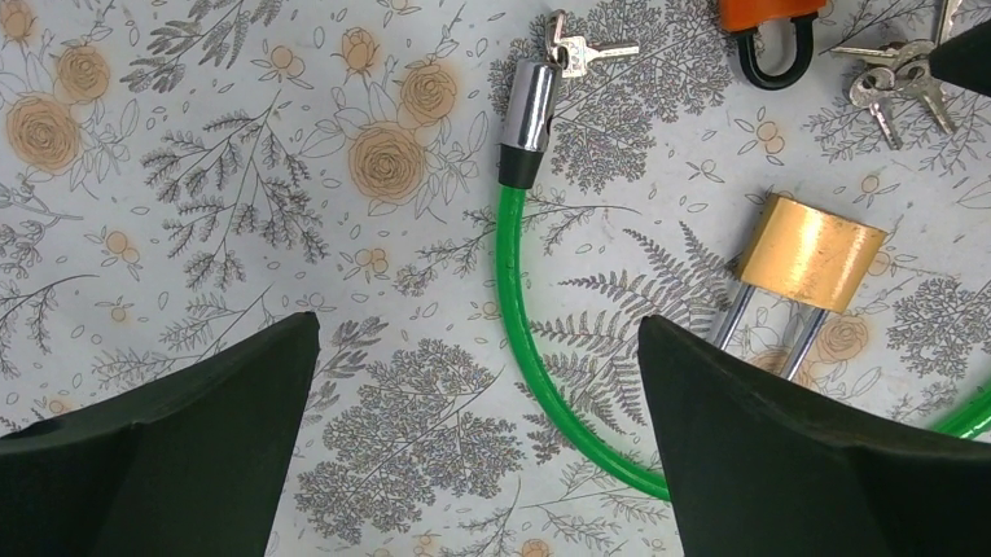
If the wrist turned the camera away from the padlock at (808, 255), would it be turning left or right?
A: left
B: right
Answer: A
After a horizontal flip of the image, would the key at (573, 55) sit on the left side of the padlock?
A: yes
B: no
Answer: B
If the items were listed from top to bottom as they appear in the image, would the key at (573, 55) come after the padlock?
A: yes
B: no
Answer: B
